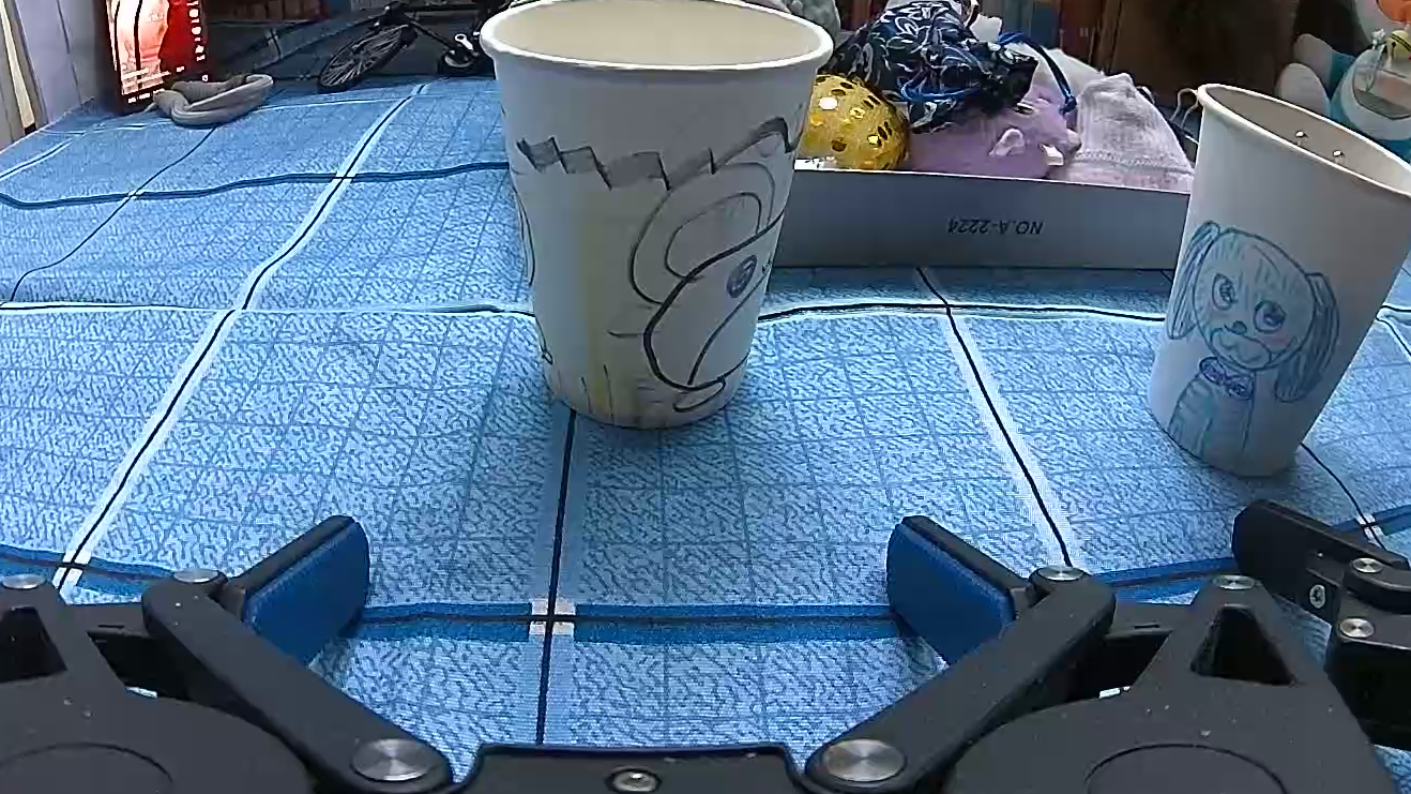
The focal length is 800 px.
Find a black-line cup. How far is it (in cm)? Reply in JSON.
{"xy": [653, 206], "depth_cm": 15.5}
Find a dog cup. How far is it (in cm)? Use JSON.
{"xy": [1283, 282], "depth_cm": 14.4}
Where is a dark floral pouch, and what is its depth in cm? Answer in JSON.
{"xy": [935, 63], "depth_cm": 29.6}
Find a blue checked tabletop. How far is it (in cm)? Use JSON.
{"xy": [105, 412], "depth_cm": 18.5}
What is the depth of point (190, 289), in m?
0.240
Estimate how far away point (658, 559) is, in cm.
15.4
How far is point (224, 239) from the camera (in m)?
0.271
